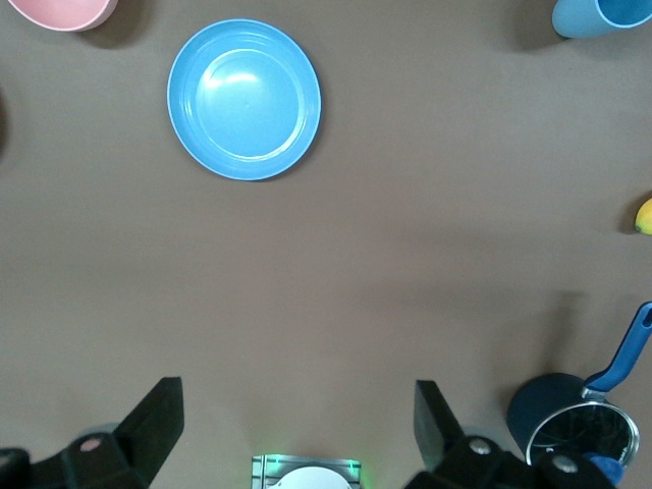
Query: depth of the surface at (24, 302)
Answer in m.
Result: Close to 0.606 m.
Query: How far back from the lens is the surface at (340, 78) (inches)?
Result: I'd say 20.6 in.
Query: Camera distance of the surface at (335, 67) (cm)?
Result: Roughly 51.9 cm.
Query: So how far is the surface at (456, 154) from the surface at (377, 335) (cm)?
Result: I'd say 29.9 cm.
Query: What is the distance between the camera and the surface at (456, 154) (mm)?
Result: Approximately 550 mm.
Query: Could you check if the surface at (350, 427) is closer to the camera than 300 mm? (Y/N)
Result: N
